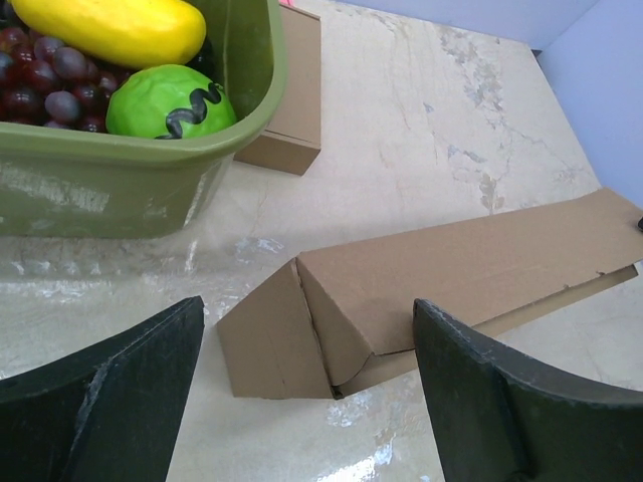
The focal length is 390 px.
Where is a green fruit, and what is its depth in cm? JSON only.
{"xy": [166, 100], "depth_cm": 22.8}
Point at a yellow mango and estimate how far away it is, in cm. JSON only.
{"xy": [135, 34], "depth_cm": 26.7}
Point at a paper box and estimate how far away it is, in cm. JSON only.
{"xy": [323, 331], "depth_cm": 16.1}
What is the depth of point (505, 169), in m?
0.569
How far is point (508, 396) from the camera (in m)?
0.072
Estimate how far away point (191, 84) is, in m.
0.237
